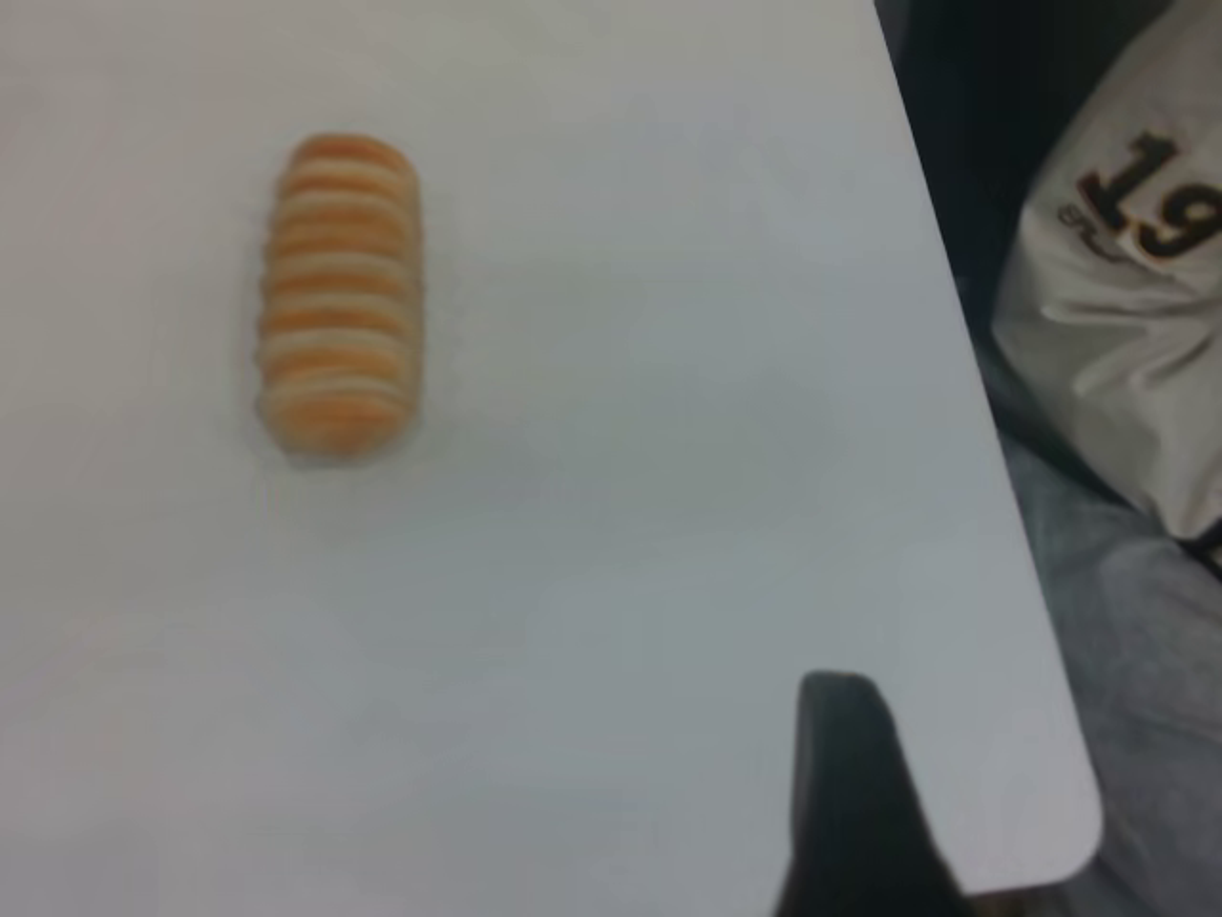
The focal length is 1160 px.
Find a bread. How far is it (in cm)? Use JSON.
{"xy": [340, 291], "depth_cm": 45.8}
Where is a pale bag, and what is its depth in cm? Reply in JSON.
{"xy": [1127, 287], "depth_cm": 66.2}
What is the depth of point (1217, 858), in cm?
62.5
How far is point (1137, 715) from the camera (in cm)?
65.1
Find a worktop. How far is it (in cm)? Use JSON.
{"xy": [631, 480], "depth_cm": 48.7}
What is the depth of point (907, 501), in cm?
50.1
